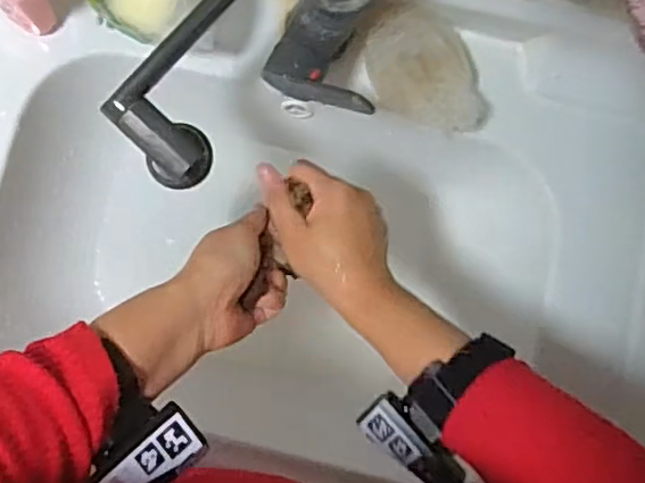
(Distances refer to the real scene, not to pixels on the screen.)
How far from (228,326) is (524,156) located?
32.5 cm

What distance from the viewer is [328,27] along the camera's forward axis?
0.51 meters

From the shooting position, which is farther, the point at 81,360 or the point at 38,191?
the point at 38,191

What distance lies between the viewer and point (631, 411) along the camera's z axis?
60.6 centimetres

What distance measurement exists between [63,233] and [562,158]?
45.2 centimetres

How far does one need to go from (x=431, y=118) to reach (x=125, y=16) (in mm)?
260

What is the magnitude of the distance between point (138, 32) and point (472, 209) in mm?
341

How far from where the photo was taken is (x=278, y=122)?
622mm

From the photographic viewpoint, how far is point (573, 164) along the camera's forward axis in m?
0.63

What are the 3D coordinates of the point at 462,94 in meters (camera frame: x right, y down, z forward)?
(0.109, -0.121, 0.569)

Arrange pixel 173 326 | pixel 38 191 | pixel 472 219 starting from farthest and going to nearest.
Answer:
1. pixel 472 219
2. pixel 38 191
3. pixel 173 326

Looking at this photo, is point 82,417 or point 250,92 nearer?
point 82,417

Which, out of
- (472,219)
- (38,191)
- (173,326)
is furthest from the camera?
(472,219)

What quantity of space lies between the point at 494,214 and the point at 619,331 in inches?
5.34

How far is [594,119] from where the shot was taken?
626 mm

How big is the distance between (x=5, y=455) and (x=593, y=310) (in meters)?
0.49

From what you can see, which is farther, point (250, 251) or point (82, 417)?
point (250, 251)

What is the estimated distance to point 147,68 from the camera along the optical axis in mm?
414

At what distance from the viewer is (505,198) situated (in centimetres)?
63.0

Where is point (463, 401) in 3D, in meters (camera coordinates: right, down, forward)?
(0.077, 0.091, 0.417)

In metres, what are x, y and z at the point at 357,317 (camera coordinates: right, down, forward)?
(0.019, 0.049, 0.457)

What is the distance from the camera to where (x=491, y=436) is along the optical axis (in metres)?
0.40

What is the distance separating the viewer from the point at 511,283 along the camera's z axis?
0.63m
